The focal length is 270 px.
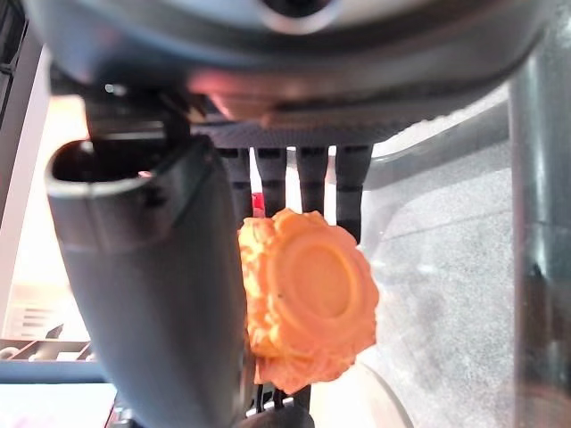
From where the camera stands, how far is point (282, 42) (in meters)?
0.043

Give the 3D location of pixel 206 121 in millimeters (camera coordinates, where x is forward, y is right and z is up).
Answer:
(59, -17, 22)

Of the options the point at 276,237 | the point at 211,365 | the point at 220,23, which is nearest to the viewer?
the point at 220,23

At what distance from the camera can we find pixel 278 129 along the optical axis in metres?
0.071

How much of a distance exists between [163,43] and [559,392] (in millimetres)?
229

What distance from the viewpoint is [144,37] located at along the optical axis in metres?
0.041

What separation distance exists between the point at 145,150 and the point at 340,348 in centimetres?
10.8

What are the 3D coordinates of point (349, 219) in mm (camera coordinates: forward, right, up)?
(151, 36, 1)

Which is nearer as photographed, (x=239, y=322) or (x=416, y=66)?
(x=416, y=66)

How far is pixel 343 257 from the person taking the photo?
133 millimetres

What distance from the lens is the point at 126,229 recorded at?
4.6cm

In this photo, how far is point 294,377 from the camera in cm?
10.9

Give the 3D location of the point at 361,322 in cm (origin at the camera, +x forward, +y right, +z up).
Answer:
(12.4, 3.6, -4.7)

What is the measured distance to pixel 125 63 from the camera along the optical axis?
1.76 inches

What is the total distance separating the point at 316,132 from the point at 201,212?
0.127 feet

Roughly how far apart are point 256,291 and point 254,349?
0.023m

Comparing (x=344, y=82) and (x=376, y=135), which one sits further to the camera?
(x=376, y=135)

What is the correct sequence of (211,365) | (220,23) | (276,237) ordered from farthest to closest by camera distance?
(276,237), (211,365), (220,23)

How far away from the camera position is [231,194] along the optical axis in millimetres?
66

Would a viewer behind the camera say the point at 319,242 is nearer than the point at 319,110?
No

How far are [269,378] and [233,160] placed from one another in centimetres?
9.4

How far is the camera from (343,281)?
0.128 metres

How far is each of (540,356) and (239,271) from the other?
18.9cm
